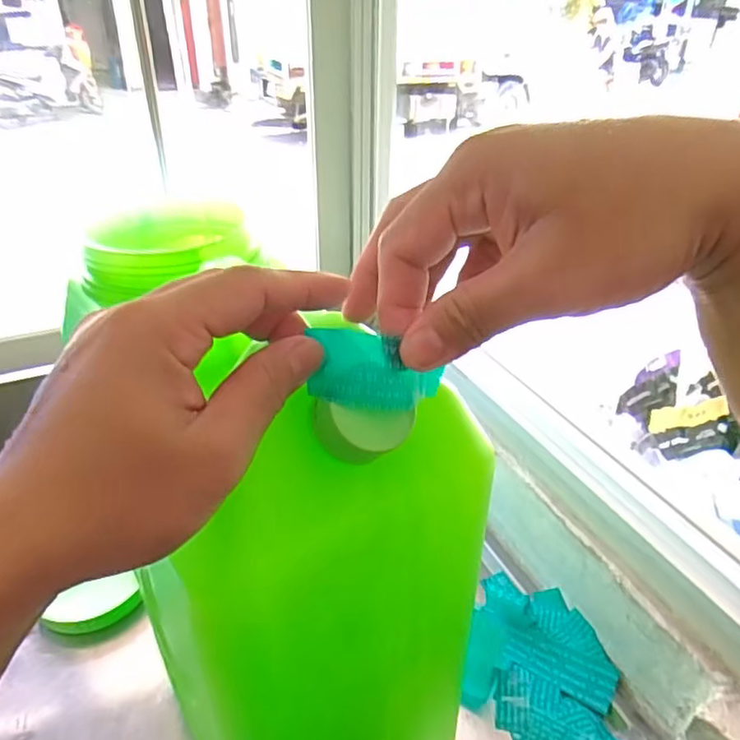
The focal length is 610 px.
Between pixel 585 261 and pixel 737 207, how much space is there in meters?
0.045

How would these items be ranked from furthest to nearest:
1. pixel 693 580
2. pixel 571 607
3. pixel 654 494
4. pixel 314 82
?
pixel 314 82, pixel 571 607, pixel 654 494, pixel 693 580

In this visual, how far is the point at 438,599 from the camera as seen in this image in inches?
12.79

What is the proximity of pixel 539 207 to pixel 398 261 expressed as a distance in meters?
0.055

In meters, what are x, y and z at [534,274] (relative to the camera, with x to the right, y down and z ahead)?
(0.051, -0.030, 0.189)

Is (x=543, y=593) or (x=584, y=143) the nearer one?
(x=584, y=143)

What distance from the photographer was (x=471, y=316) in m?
0.206

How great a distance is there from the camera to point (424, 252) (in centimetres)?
21.9

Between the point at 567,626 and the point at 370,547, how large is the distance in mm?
420

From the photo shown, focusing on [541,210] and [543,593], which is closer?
[541,210]

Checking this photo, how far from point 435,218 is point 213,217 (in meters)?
0.243

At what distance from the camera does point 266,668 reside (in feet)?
0.892

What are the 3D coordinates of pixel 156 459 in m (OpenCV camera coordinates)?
(-0.063, 0.026, 0.180)

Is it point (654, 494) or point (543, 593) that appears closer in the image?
point (654, 494)

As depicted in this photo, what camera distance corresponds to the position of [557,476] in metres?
0.598

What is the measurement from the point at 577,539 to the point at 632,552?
0.173 feet

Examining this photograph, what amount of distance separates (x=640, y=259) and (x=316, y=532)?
15.9 centimetres

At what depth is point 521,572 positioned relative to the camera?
2.184ft

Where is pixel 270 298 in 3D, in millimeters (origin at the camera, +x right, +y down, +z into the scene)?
(-34, -24, 210)

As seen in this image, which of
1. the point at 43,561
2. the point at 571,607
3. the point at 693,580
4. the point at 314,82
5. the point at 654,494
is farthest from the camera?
the point at 314,82

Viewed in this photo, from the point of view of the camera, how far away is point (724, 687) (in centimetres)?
44.3

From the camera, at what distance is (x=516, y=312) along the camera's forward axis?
0.196 metres

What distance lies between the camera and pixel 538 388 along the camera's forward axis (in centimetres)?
65.9
